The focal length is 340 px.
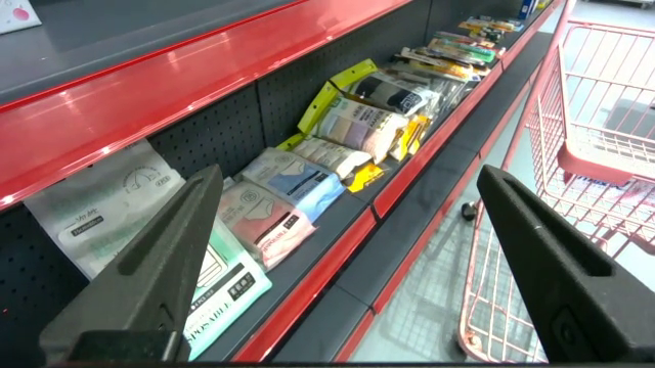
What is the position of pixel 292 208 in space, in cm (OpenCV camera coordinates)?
(-6.2, 3.6, 61.3)

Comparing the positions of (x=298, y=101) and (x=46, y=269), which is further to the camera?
(x=298, y=101)

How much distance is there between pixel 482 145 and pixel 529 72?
2.623 feet

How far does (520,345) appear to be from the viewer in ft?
3.18

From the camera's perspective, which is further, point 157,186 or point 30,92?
point 157,186

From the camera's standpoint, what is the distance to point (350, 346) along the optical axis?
2.946 feet

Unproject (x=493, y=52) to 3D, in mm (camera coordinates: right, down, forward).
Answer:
(575, -466, 1153)

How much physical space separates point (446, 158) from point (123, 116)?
1336mm

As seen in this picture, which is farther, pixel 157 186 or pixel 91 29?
pixel 157 186

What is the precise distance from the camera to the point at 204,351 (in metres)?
0.46

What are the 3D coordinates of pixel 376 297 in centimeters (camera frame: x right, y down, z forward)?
(14.1, 31.2, 95.6)

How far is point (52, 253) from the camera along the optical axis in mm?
512

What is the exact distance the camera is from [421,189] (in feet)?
4.10

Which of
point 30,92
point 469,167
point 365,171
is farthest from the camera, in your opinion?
point 469,167

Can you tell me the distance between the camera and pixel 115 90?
186mm

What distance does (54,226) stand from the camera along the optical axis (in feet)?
1.60

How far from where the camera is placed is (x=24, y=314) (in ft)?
1.69

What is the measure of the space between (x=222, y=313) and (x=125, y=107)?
36.9 cm

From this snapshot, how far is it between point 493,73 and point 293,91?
0.73 m

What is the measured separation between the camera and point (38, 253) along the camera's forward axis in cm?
49.8

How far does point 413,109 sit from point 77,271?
0.71m

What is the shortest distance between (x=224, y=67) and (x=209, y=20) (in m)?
0.03

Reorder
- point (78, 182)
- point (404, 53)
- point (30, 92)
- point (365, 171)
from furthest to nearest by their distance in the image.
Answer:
point (404, 53)
point (365, 171)
point (78, 182)
point (30, 92)
